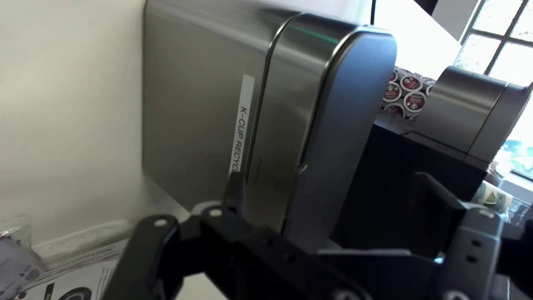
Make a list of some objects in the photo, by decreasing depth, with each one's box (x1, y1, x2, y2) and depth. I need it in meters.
1. coffee pod: [382, 82, 402, 103]; 0.729 m
2. coffee pod: [384, 103, 406, 118]; 0.720 m
3. coffee pod: [400, 75, 423, 92]; 0.719 m
4. coffee pod: [403, 92, 426, 113]; 0.705 m
5. metal coffee maker: [143, 0, 396, 251]; 0.211 m

